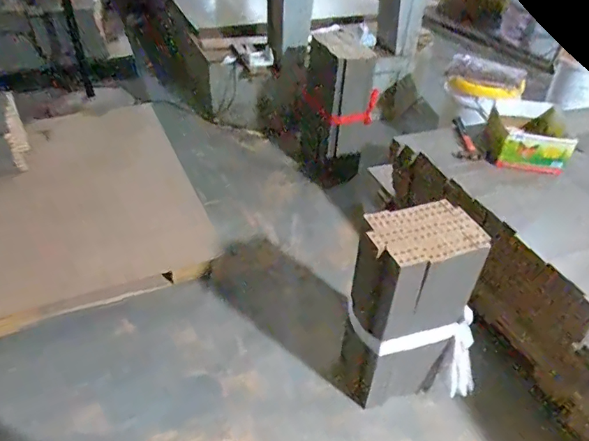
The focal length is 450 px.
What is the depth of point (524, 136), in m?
1.30
